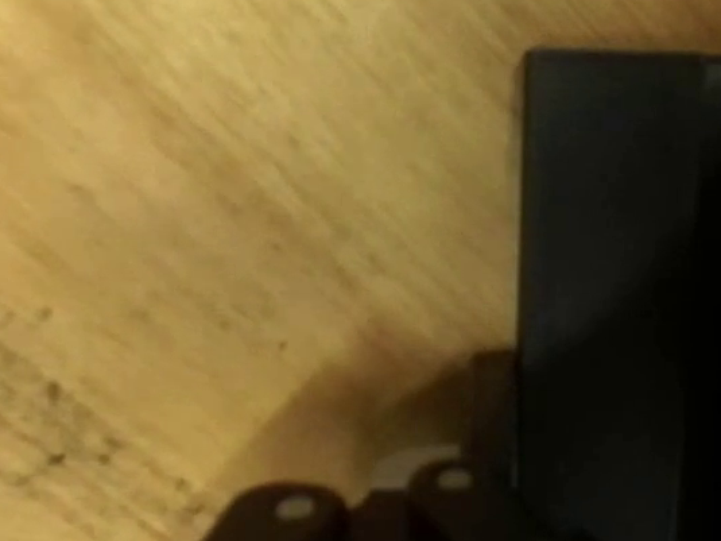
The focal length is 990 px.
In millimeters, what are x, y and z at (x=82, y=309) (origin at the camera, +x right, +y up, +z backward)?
(-43, -6, -166)

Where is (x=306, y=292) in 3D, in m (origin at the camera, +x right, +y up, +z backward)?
(-0.008, -0.003, -0.163)

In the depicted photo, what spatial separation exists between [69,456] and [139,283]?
32 mm

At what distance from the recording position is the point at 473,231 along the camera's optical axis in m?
0.16

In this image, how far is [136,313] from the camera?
166 millimetres

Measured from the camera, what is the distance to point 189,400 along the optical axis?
6.64 inches

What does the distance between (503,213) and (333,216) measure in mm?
27

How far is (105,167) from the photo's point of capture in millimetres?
161

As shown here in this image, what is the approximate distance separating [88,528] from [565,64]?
0.11 metres

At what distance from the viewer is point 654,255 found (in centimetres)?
14.8

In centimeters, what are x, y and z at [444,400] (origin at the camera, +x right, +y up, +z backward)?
(1.4, -2.2, -16.6)

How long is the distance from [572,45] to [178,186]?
65mm

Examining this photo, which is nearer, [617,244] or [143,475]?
[617,244]

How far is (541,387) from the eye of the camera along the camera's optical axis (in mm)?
153

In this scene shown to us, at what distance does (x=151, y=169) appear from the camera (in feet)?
0.53

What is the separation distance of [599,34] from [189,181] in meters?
0.07

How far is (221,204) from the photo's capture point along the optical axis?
0.16 metres

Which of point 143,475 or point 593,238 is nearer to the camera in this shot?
point 593,238

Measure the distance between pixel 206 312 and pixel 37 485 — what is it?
0.134 ft

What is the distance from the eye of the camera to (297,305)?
0.16 meters

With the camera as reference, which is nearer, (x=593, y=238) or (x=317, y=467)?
(x=593, y=238)
